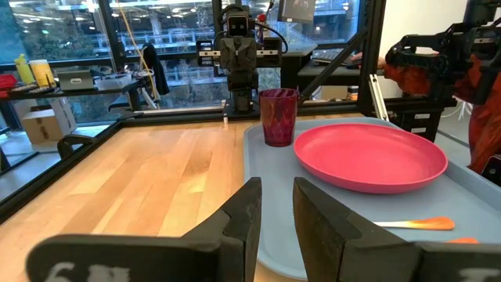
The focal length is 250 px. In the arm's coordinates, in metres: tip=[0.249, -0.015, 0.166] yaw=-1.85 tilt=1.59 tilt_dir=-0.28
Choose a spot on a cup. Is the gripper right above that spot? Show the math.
Cup: pixel (277, 99)
Going straight down, the gripper lands: below the picture
Offset right in the picture: about 0.037 m
Offset up in the picture: about 0.420 m
Picture right, in the arm's axes = (cos(yaw), sin(yaw)) = (cos(-1.85), sin(-1.85)) = (-0.276, -0.961)
Picture up, in the arm's axes = (-sin(yaw), cos(yaw)) = (0.961, -0.276)
Move = offset right * picture right + offset up * picture up = 0.037 * (-0.276, -0.961) + 0.420 * (0.961, -0.276) = (0.393, -0.151) m
Goal = tip + move = (0.249, -0.015) + (0.393, -0.151) = (0.642, -0.166) m
Length of the move = sqrt(0.393^2 + (-0.151)^2) = 0.421 m
Lined up (within 0.02 m)? 0.421 >= 0.02, so no
